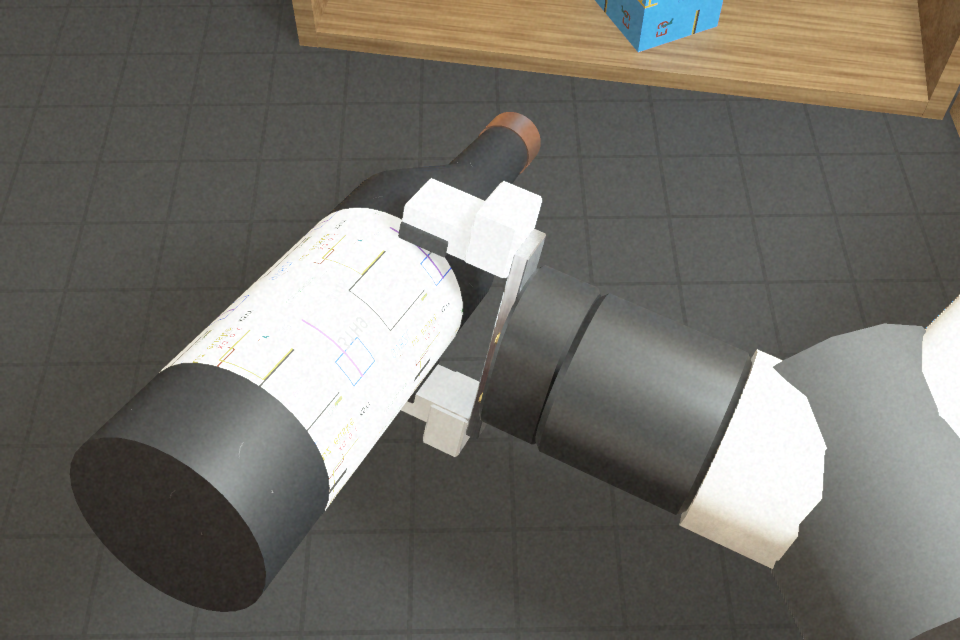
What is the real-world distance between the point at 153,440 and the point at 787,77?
0.555 m

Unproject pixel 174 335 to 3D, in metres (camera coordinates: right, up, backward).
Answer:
(-0.180, -0.009, -0.625)

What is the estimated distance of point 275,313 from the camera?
37.6 cm

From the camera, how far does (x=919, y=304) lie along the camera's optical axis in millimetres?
639

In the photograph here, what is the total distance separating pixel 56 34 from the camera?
30.67 inches

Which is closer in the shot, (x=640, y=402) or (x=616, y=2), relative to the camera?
(x=640, y=402)

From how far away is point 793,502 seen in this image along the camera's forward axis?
1.262 feet

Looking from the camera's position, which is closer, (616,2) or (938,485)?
(938,485)

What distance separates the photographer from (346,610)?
1.736 feet

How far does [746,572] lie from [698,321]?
0.514 feet

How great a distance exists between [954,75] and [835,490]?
17.01 inches

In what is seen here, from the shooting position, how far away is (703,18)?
75.0 centimetres

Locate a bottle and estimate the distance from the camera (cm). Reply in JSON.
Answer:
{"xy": [287, 389], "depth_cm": 35.3}

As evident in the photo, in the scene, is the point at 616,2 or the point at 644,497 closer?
the point at 644,497

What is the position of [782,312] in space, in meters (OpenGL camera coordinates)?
(0.181, 0.004, -0.635)

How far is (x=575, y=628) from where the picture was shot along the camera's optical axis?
52.4 cm

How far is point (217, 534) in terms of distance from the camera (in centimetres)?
33.4
